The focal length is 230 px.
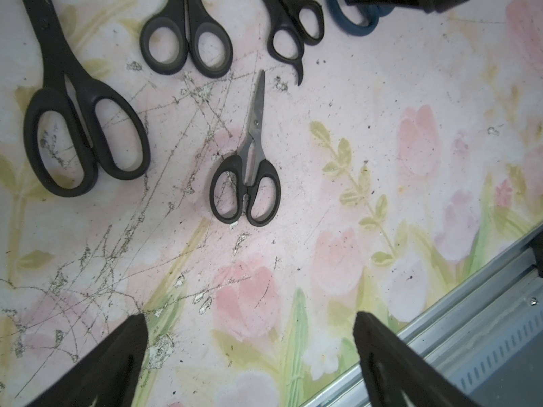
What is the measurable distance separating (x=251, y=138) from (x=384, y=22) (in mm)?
160

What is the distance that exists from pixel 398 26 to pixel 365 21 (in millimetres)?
37

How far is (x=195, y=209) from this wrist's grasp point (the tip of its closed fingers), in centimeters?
10.6

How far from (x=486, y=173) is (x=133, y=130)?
0.360 metres

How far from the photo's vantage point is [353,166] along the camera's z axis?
0.724ft

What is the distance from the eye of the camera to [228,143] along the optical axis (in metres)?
0.180

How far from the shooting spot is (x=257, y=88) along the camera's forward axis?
0.595 feet

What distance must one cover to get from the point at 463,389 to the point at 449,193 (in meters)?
0.224

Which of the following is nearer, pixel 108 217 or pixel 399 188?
pixel 108 217

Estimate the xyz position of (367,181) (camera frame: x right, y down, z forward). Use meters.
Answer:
(0.089, -0.020, 0.228)

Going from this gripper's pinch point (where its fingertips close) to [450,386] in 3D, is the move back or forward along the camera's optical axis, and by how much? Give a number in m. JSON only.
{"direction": "back", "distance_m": 0.029}

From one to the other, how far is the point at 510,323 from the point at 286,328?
0.987ft

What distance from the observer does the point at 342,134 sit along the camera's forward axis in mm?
213

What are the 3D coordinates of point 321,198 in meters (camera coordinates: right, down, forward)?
(0.044, -0.005, 0.214)

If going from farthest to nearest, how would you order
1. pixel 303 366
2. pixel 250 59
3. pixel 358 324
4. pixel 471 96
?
pixel 471 96 > pixel 303 366 > pixel 250 59 > pixel 358 324

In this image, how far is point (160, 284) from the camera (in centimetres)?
17.4

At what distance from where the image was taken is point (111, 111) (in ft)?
0.489

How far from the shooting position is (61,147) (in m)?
0.142

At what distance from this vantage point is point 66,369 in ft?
0.520

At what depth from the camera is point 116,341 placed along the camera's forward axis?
7.4cm

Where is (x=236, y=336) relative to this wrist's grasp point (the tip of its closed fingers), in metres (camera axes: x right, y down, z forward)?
(-0.023, 0.061, 0.105)

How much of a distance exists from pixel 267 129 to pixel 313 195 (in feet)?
0.226

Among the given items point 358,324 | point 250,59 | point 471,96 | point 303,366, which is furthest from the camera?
point 471,96

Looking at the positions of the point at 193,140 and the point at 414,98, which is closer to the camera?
the point at 193,140

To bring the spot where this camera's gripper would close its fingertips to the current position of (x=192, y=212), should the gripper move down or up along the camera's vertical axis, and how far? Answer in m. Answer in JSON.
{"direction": "up", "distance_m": 0.041}

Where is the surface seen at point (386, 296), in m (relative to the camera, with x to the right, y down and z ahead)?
(0.117, 0.090, 0.252)

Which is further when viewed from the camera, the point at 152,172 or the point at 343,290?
the point at 343,290
